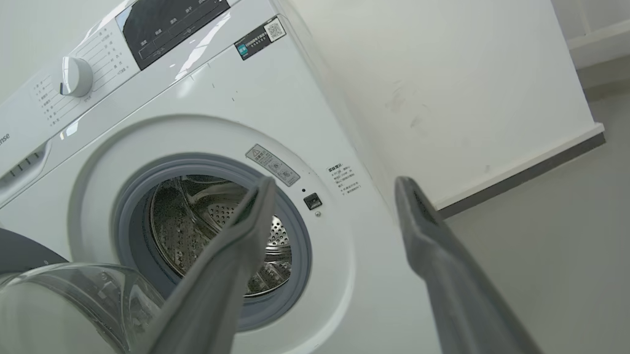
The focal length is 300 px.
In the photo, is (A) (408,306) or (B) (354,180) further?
(A) (408,306)

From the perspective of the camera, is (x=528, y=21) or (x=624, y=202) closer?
(x=624, y=202)

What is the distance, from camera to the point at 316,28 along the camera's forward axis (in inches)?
36.93

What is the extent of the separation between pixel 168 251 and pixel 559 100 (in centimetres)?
118.8

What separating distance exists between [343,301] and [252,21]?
0.453 m

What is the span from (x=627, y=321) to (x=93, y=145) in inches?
37.97

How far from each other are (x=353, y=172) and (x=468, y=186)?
2.573 feet

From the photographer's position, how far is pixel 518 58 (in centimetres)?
89.3

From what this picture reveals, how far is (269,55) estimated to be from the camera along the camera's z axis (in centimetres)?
39.2

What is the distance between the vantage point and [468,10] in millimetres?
868

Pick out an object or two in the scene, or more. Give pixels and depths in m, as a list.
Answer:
- dark sticker (259, 36): 0.386 m
- machine (217, 104): 0.422 m
- dial (75, 75): 0.424 m

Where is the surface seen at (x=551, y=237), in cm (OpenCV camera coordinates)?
(62.4, 16.1, 76.1)

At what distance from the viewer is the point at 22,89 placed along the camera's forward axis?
462 millimetres

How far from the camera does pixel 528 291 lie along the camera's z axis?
677 millimetres

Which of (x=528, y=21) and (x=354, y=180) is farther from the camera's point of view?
(x=528, y=21)

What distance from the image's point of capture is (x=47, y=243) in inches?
21.21

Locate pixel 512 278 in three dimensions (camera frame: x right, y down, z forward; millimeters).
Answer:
(494, 254, 732)

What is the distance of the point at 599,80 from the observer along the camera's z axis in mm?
1187
